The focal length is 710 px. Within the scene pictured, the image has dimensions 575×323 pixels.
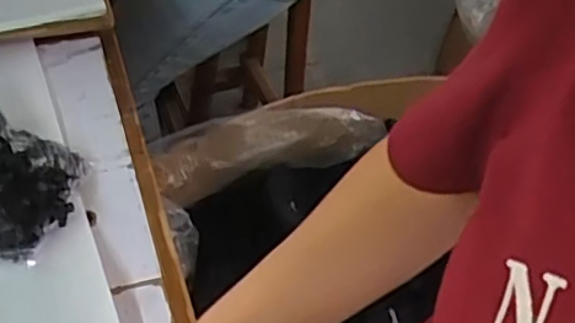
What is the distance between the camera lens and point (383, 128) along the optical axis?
3.655ft

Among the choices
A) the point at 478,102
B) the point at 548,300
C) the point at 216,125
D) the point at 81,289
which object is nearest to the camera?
the point at 548,300

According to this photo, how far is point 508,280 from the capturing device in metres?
0.23

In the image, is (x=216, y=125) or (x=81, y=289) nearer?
(x=81, y=289)

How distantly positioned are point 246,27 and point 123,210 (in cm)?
51.9

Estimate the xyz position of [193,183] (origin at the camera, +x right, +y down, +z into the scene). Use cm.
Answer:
(-12.2, 2.8, 91.7)

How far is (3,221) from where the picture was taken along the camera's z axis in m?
0.60

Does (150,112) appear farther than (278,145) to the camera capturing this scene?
Yes

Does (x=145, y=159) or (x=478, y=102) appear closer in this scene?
(x=478, y=102)

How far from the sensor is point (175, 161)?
90.0 cm

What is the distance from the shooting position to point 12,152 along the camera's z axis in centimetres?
60.3

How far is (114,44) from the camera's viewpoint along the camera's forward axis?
0.78 meters

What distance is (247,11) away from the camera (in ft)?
3.54

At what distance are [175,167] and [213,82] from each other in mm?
679

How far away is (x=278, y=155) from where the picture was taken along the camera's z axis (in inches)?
39.31

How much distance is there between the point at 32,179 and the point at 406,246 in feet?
1.12

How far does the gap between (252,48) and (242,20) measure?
19.53 inches

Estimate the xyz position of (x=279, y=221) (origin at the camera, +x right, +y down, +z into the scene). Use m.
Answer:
(-0.012, 0.086, 1.025)

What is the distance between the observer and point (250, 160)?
963 mm

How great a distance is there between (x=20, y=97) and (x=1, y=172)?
0.12 meters

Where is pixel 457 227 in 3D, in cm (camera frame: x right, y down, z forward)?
(10.0, 3.9, 43.2)

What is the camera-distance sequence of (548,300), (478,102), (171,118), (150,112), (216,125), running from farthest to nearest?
(171,118) > (150,112) > (216,125) > (478,102) > (548,300)

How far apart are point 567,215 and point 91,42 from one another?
64.3 centimetres
